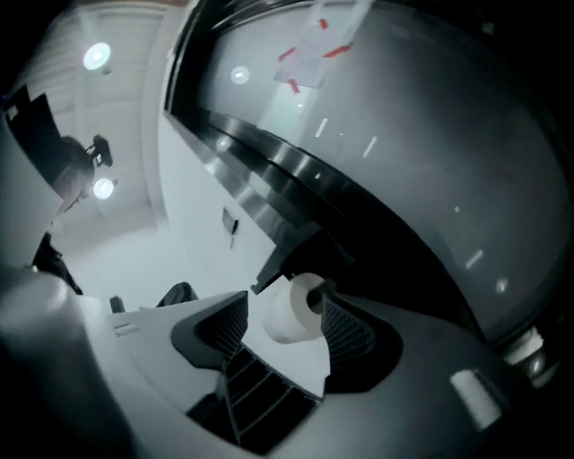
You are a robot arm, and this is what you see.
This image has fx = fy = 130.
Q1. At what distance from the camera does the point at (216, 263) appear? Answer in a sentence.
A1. The point at (216, 263) has a depth from the camera of 801 mm.

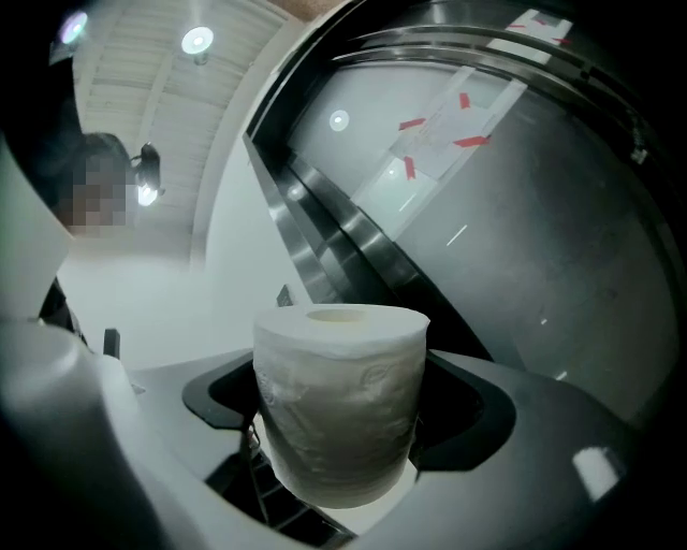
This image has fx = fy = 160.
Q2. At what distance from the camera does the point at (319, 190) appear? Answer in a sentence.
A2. The point at (319, 190) has a depth from the camera of 688 mm.

